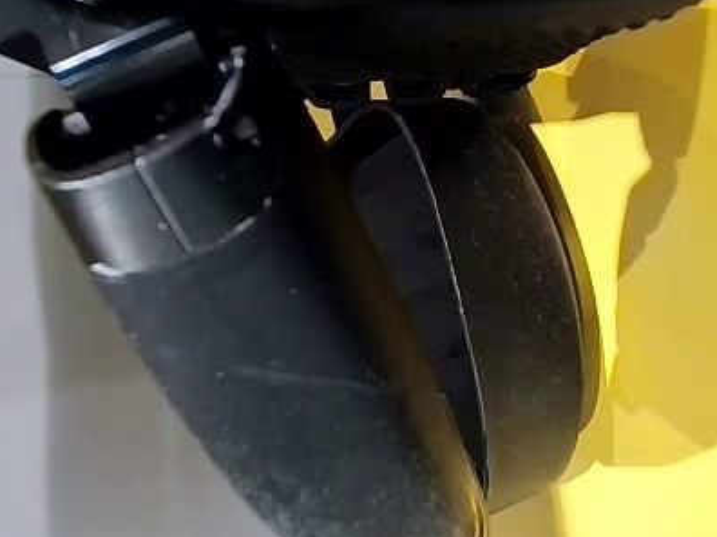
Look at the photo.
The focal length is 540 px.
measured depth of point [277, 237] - 4.8 centimetres
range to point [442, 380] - 10.2 centimetres
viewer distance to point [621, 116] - 12.2 centimetres
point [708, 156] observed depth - 10.6 centimetres
